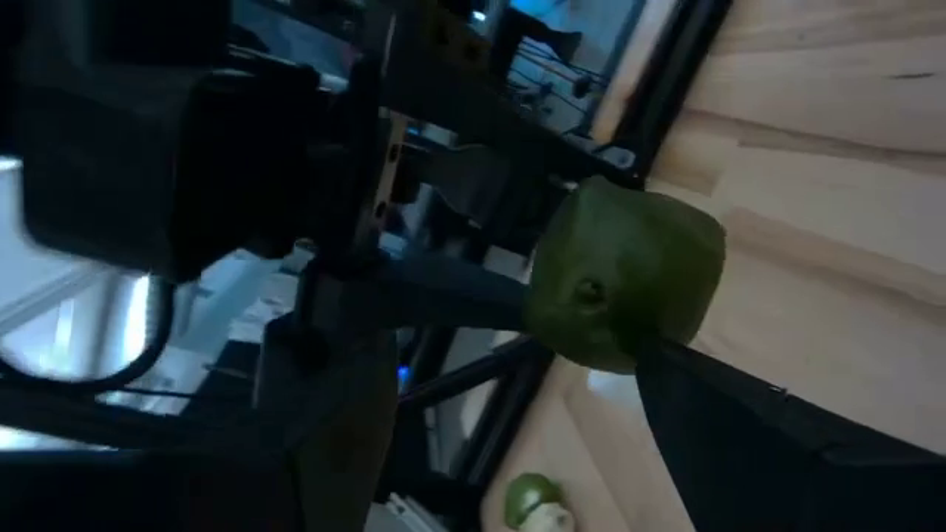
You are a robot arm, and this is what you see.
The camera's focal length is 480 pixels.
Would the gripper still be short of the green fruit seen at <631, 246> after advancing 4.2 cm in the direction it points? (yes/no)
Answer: No.
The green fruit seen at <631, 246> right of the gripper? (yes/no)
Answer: Yes.
